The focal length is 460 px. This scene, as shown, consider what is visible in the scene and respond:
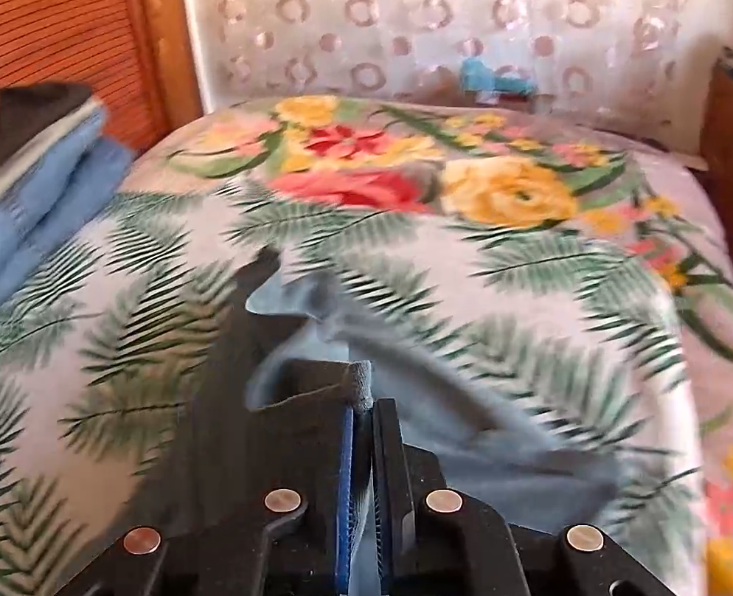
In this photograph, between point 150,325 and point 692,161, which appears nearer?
point 150,325

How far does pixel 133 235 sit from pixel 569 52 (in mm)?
1815

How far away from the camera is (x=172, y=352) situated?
0.847 ft

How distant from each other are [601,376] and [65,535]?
0.27m

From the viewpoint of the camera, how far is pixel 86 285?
1.050 feet

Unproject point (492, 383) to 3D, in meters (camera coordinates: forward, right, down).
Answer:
(0.214, 0.060, 0.041)

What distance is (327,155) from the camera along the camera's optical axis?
1.05 metres

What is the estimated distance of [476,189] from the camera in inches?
35.73

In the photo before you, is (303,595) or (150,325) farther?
(150,325)

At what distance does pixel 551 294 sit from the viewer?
10.37 inches

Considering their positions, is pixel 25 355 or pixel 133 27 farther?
pixel 133 27

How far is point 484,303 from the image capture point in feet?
0.86

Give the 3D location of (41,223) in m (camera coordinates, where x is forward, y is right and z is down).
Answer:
(0.357, -0.303, -0.071)

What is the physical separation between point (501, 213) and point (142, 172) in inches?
30.23

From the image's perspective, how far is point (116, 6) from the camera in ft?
3.05

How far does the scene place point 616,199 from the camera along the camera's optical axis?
89.1cm

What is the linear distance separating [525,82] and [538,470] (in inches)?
73.35
